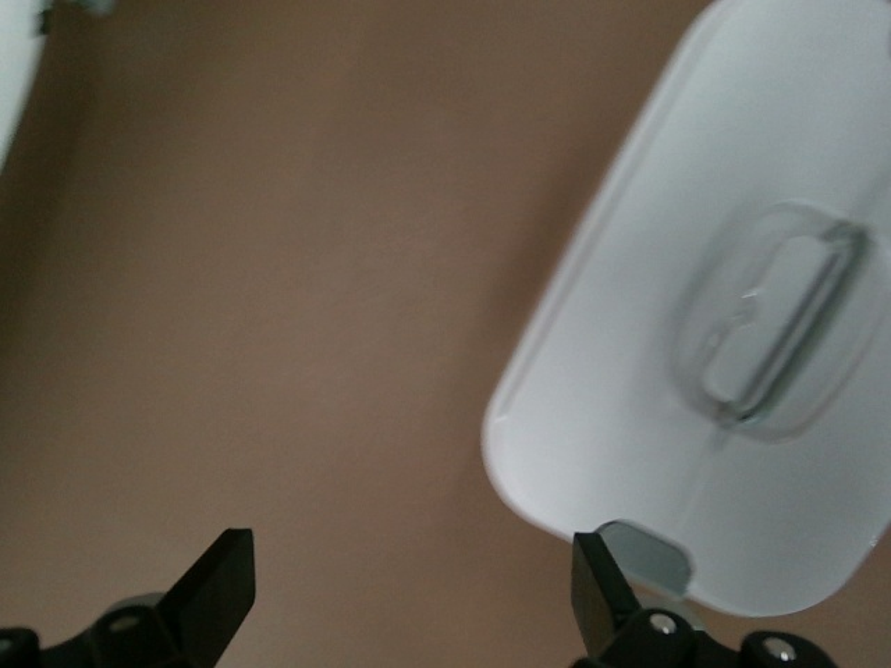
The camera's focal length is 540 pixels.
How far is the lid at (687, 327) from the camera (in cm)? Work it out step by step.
Physical span: about 28.4 cm
Edges: (687, 36), (687, 551)
Span in the image = 551 - 36 = 515 px
Depth = focal length * physical span / span in the image = 540 * 28.4 / 515 = 29.8 cm
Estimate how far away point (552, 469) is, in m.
0.315
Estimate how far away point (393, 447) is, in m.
0.461
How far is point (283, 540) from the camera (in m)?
0.481
